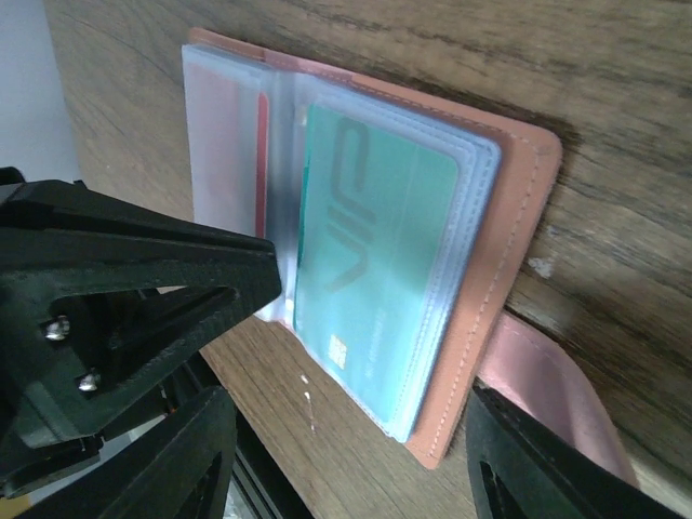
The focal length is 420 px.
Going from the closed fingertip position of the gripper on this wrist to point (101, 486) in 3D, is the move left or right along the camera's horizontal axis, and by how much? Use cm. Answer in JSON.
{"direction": "left", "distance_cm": 3.4}

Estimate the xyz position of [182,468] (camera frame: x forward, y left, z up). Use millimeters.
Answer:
(71, 27, -35)

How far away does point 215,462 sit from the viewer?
3.45 inches

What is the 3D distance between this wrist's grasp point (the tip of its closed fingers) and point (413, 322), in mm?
29

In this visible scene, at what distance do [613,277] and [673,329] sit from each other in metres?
0.01

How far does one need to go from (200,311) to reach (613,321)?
11.5cm

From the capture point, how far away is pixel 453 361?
10.9 centimetres

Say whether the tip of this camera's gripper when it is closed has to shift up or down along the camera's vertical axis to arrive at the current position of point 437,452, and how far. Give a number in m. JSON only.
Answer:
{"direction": "down", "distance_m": 0.023}

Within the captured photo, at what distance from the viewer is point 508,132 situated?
85 millimetres

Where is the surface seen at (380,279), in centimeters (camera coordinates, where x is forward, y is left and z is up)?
(11.7, -1.0, -0.6)

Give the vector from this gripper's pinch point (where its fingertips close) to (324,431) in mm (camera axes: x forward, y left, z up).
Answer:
(94, 10, -43)

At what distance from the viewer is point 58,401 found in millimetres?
120

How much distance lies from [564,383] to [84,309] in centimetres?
13.1

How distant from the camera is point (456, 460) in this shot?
0.417 ft

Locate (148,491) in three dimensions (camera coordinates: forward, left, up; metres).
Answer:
(0.059, 0.028, -0.033)

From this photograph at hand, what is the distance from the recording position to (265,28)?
0.14m

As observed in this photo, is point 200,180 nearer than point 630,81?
No

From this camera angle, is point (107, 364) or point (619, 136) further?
point (107, 364)

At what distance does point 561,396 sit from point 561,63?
6.7 cm

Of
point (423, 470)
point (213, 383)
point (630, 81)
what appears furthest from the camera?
point (213, 383)

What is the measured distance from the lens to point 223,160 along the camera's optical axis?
0.16 m

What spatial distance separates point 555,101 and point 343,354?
0.315 feet

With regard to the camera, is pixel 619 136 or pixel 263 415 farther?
pixel 263 415

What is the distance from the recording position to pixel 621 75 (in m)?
0.07

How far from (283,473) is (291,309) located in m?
0.15

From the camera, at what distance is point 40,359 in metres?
0.11

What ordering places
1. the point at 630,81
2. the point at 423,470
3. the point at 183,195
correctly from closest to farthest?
the point at 630,81 → the point at 423,470 → the point at 183,195
